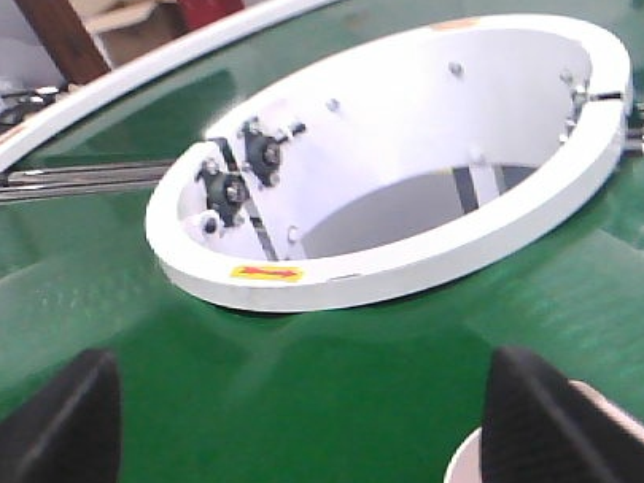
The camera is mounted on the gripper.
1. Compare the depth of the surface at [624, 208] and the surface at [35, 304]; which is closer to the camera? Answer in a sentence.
It's the surface at [624, 208].
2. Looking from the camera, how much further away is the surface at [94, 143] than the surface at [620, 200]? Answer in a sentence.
Depth difference is 61.6 cm.
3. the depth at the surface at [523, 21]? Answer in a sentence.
It's 107.1 cm away.
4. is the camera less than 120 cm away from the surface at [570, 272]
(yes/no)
yes
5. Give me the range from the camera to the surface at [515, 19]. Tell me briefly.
Depth: 109.0 cm.
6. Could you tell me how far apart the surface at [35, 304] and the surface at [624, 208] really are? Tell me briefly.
Roughly 64.2 cm in a straight line.
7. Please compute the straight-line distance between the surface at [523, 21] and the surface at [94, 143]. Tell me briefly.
Somewhere around 73.2 cm.
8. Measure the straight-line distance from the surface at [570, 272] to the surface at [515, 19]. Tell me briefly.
About 54.6 cm.
